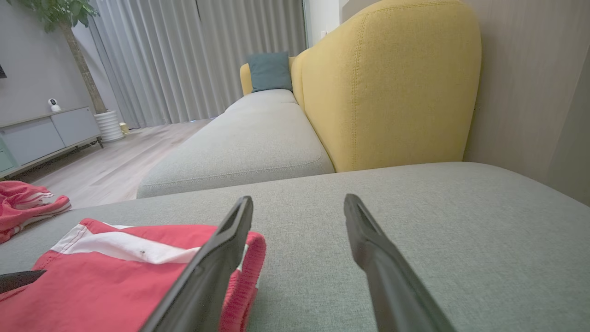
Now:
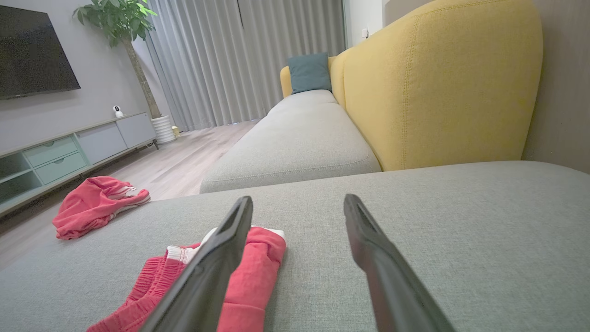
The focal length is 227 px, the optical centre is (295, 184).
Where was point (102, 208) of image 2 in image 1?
[2, 220]
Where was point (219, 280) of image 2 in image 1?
on the gripper
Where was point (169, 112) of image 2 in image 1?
[116, 107]
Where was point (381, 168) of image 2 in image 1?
[334, 170]
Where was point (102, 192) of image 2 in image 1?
[6, 200]
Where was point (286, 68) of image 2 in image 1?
[245, 65]
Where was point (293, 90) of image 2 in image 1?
[253, 88]
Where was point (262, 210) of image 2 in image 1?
[194, 219]
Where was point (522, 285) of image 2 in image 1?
[460, 298]
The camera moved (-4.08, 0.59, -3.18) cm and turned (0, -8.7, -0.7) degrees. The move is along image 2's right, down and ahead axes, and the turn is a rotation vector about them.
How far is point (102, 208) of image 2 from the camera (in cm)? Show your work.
Match in image 1: (2, 220)
Lens distortion: too large to triangulate
Depth by eye ~ 45.6 cm
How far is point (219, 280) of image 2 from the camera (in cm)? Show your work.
Match in image 1: it moves with the camera, so can't triangulate
Depth by eye ~ 7.4 cm
